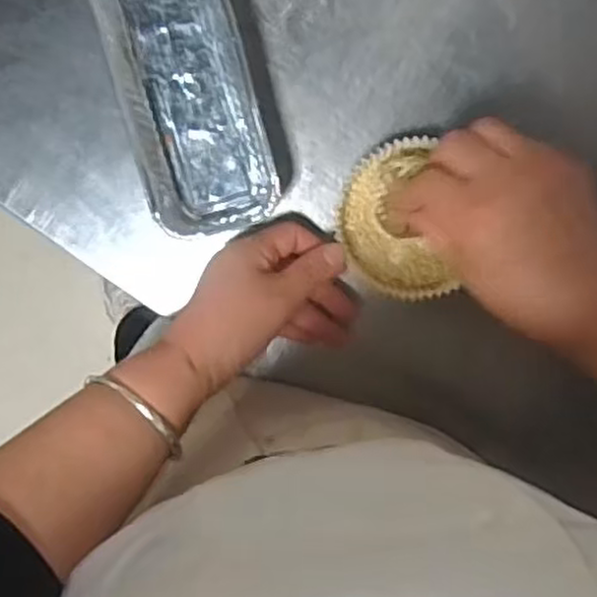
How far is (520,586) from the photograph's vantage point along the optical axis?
0.733ft

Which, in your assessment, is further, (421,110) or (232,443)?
(421,110)

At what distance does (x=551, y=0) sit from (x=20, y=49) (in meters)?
0.345

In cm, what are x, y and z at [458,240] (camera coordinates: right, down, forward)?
(8.0, -2.9, 37.1)

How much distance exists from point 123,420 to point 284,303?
0.370 ft

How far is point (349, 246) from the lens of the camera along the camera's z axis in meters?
0.479

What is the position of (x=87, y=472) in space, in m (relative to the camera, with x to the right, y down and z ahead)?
(-0.102, 0.083, 0.354)

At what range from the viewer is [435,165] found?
0.395 m

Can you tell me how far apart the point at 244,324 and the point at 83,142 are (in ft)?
0.587

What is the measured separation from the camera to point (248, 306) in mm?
413

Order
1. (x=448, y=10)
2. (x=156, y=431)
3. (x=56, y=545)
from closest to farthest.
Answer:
(x=56, y=545), (x=156, y=431), (x=448, y=10)

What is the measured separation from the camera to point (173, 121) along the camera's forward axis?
47.4 centimetres

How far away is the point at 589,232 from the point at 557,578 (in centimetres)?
19.1

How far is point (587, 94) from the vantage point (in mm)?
474

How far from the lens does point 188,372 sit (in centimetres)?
39.6

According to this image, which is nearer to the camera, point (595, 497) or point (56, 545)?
point (56, 545)

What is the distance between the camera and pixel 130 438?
0.375 m

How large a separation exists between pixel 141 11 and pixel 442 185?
0.231 m

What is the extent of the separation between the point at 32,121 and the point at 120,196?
0.249 feet

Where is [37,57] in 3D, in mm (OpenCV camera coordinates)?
(-172, -159, 473)

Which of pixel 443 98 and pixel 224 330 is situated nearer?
pixel 224 330

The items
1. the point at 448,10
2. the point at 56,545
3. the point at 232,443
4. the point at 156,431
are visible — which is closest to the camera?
the point at 56,545

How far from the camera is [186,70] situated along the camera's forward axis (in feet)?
1.541
